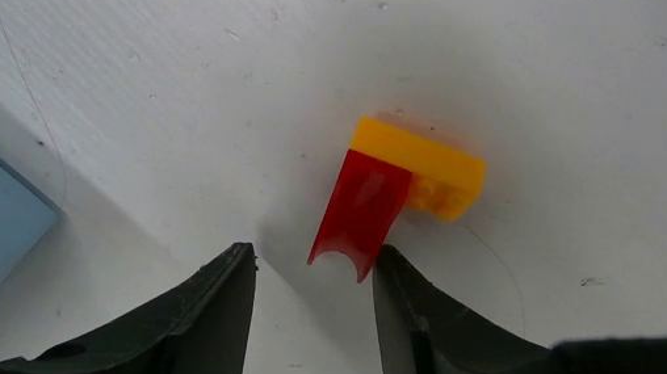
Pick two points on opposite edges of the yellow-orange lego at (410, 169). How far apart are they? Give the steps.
Actual size ≈ 3.1 cm
Edge pixels: (350, 147), (478, 194)
Apparent size = √((478 - 350)² + (194 - 147)²) = 136 px
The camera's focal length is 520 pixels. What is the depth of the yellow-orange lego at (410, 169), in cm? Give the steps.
Depth = focal length · actual size / apparent size = 520 · 3.1 / 136 = 11.9 cm
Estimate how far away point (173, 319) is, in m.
0.090
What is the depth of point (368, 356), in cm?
17.2
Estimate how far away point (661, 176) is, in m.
0.121
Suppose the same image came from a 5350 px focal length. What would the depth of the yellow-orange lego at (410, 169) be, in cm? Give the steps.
Depth = focal length · actual size / apparent size = 5350 · 3.1 / 136 = 121.9 cm
